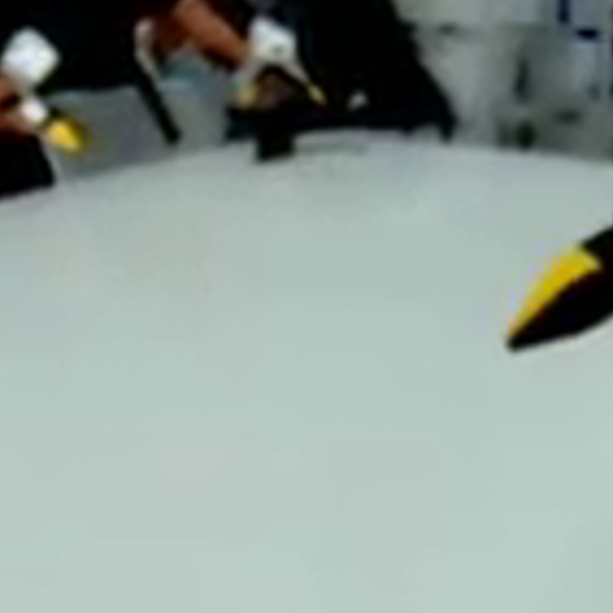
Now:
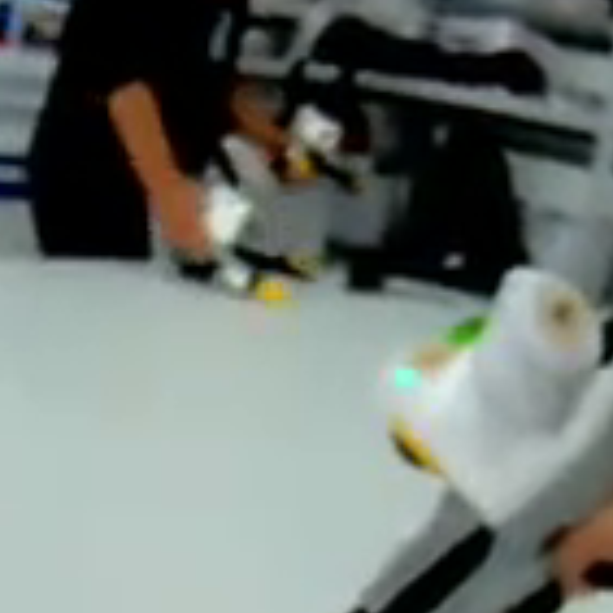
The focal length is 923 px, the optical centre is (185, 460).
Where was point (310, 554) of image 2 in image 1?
[282, 487]
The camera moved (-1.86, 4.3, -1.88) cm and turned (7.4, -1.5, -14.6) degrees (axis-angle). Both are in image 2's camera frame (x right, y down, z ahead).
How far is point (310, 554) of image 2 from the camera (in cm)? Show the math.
In image 1: (282, 487)
Lens distortion: small
With the camera's turn undone = (282, 487) rotated by (-7.4, 1.5, 14.6) degrees = (282, 634)
Shift in y = 634 - 554 = 80 px
Pixels from centre = 634 - 460 = 174 px
Depth = (focal length * move down - pixels from centre * move ahead) / shift = (923 * 4.3 - 174 * (-1.88)) / 80 = (3968.9 - (-327.12)) / 80 = 4296.02 / 80 = 53.7 cm
